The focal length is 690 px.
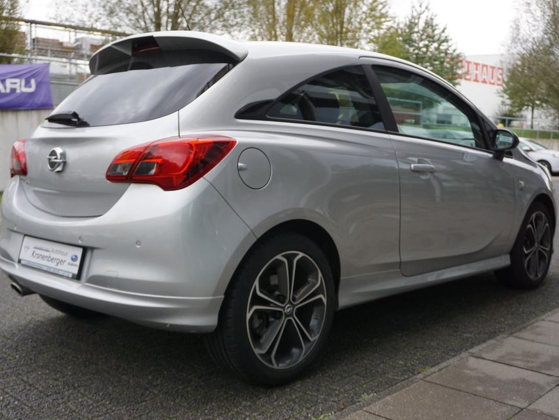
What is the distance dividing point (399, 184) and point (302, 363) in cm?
117

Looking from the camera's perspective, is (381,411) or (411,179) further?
(411,179)

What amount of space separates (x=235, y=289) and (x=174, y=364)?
32.1 inches

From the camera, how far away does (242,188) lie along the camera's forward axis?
9.95 feet

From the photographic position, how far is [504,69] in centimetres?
5963

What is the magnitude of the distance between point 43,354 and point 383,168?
2127 mm

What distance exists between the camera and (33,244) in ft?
11.3

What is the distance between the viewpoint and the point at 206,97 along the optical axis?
316 centimetres

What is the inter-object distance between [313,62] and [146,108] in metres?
0.96

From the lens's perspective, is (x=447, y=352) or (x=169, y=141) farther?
(x=447, y=352)

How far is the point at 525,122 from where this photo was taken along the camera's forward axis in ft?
139

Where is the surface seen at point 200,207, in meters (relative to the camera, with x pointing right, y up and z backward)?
(-0.34, 0.01, -2.91)

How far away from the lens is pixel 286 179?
3.21m

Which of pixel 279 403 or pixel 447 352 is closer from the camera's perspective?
pixel 279 403

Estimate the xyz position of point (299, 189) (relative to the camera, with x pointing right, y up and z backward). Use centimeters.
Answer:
(9, 10, -327)

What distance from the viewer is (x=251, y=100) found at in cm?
330

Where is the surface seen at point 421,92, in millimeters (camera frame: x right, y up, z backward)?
(916, 754, -4414)

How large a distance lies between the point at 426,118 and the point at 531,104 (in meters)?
48.5

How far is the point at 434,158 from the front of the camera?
4183 mm

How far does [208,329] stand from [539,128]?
1573 inches

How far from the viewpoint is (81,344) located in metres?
3.92
